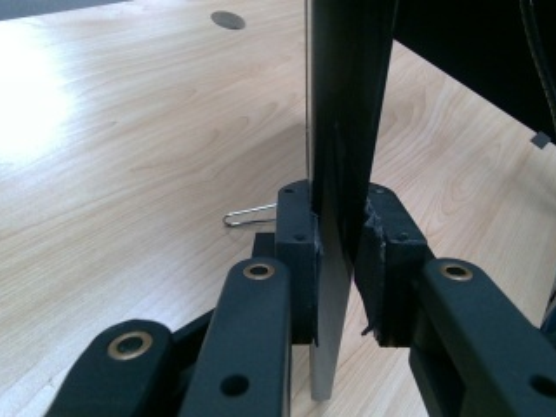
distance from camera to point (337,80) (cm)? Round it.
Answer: 7 cm or so.
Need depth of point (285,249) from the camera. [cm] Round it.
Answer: The camera is 8 cm from point (285,249).
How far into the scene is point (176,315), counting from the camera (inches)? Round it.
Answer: It's roughly 10 in from the lens.
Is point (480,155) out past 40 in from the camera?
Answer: No
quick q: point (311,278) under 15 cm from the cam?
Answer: Yes
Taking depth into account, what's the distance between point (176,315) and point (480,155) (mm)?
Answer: approx 429 mm
